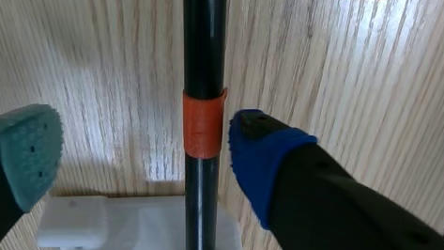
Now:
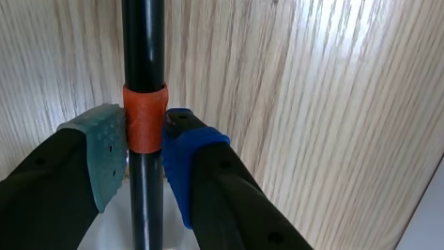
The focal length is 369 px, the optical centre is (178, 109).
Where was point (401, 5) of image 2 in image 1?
[437, 38]
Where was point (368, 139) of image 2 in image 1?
[399, 164]
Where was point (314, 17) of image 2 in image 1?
[348, 50]
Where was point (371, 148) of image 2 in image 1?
[402, 172]
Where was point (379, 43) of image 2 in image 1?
[413, 74]
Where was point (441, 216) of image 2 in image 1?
out of view
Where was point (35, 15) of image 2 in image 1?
[79, 50]
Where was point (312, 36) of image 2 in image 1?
[345, 67]
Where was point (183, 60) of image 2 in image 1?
hidden
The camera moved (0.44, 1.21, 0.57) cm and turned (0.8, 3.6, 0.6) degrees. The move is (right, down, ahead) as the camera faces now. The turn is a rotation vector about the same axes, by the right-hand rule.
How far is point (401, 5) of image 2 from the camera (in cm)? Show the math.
Same point in image 1: (437, 38)
Lens distortion: small
Corrected for the turn = (437, 38) rotated by (-0.8, -3.6, -0.6) degrees = (403, 44)
Shift in y = 44 - 5 = 39 px
Pixels from centre = 44 - 109 = -65 px
Depth = (focal length * move down - pixels from centre * move ahead) / shift = (369 * 1.21 - (-65) * 0.57) / 39 = (446.49 - (-37.05)) / 39 = 483.54 / 39 = 12.4 cm
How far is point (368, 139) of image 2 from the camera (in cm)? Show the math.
Same point in image 1: (399, 164)
Lens distortion: small
Corrected for the turn = (399, 164) rotated by (-0.8, -3.6, -0.6) degrees = (370, 165)
Shift in y = 165 - 139 = 26 px
Pixels from centre = 165 - 109 = 56 px
Depth = (focal length * move down - pixels from centre * move ahead) / shift = (369 * 1.21 - 56 * 0.57) / 26 = (446.49 - 31.92) / 26 = 414.57 / 26 = 15.9 cm
